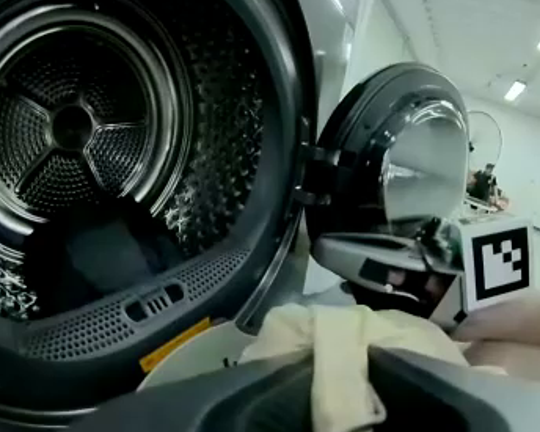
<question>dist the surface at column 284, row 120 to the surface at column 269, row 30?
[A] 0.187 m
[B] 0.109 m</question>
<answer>B</answer>
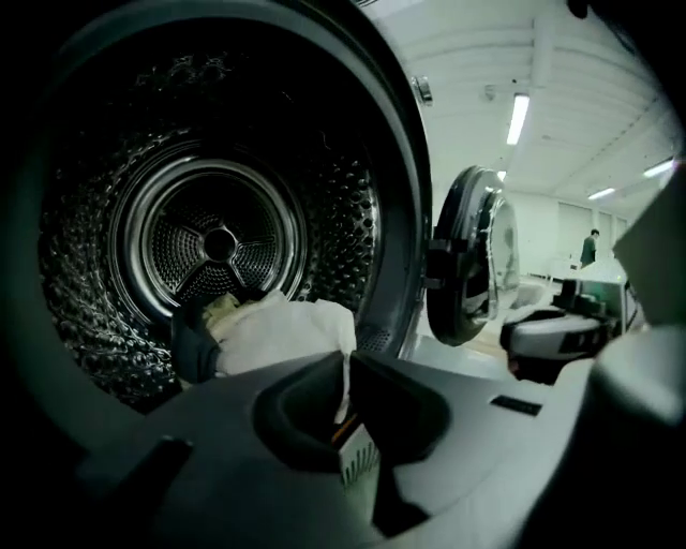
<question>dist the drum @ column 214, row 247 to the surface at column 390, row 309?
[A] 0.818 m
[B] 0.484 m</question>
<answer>B</answer>
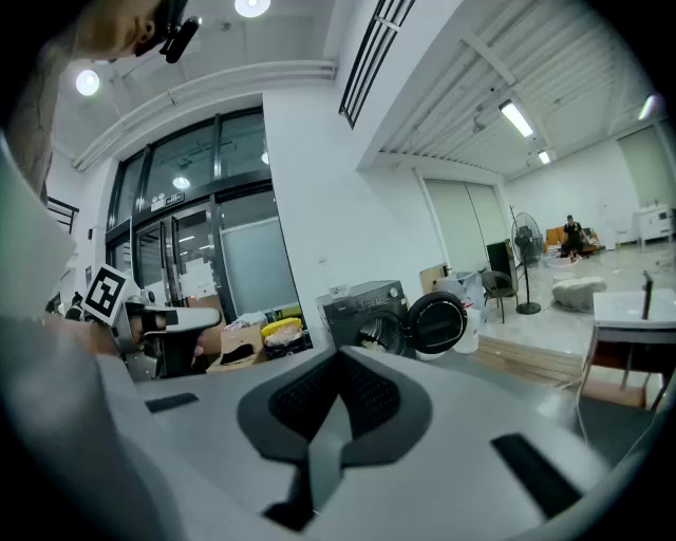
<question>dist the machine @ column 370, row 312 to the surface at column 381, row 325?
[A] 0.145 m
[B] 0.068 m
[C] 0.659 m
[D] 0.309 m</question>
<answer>D</answer>
